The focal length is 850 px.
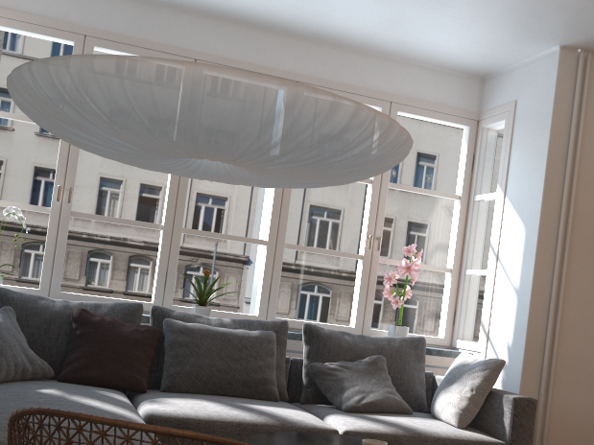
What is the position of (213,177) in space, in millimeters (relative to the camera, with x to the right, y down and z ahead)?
(-331, -176, 3417)

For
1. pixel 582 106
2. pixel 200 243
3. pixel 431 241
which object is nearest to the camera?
pixel 582 106

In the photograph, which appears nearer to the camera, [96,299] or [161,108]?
[161,108]

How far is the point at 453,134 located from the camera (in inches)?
2199

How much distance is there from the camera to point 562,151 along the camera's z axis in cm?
525

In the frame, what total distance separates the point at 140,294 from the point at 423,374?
55.0 m

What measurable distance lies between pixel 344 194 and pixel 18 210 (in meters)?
51.5

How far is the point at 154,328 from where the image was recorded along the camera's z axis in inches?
185

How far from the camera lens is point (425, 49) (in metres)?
5.72

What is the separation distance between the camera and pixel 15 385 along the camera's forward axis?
13.3 feet

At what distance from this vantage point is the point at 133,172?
60.1m

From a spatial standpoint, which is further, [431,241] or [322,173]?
[431,241]

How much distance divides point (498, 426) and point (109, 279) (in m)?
56.5

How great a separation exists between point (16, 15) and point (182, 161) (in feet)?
8.48

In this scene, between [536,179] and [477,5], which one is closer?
[477,5]

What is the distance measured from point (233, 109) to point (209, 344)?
2388 mm

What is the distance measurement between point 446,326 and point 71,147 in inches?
111

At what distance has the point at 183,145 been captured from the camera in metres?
2.80

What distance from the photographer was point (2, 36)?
59788mm

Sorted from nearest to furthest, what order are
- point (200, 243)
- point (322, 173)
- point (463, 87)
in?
point (322, 173) < point (463, 87) < point (200, 243)

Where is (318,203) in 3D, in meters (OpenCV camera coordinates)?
(1.41, -1.22, 56.44)

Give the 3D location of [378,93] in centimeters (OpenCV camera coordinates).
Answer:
(57, -89, 593)

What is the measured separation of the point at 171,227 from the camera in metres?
5.47
